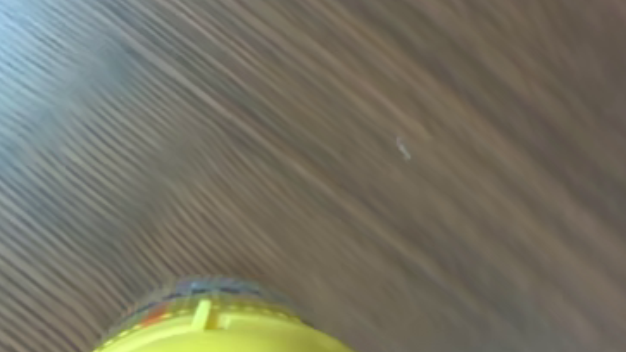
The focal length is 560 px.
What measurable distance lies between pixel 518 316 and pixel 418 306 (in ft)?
0.10

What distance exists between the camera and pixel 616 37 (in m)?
0.19

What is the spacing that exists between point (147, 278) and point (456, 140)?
3.81 inches

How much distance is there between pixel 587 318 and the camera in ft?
0.58

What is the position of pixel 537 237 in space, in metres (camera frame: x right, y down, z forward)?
(0.064, 0.018, 0.175)

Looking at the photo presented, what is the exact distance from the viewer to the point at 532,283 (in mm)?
173

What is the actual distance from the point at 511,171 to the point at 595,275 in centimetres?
4.0

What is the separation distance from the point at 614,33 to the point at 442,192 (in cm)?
7.6

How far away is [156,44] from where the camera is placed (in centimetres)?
15.2

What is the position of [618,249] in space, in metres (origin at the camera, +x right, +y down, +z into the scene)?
(0.089, 0.022, 0.181)

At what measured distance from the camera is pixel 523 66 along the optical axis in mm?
179

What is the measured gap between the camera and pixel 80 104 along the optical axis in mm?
145

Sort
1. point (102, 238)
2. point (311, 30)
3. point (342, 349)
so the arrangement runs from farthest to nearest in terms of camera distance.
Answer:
point (311, 30) → point (102, 238) → point (342, 349)

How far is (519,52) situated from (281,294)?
10.1 centimetres

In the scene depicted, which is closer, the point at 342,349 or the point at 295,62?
the point at 342,349

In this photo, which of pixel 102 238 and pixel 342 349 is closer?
pixel 342 349

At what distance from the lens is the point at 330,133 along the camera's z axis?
16.2 centimetres

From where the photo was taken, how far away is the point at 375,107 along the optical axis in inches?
6.54

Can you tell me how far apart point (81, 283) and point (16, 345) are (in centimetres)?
2.3

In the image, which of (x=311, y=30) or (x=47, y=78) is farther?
(x=311, y=30)

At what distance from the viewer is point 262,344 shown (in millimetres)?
70

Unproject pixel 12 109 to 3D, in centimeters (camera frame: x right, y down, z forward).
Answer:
(-8.0, -1.8, 14.0)

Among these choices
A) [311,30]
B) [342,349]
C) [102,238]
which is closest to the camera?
[342,349]
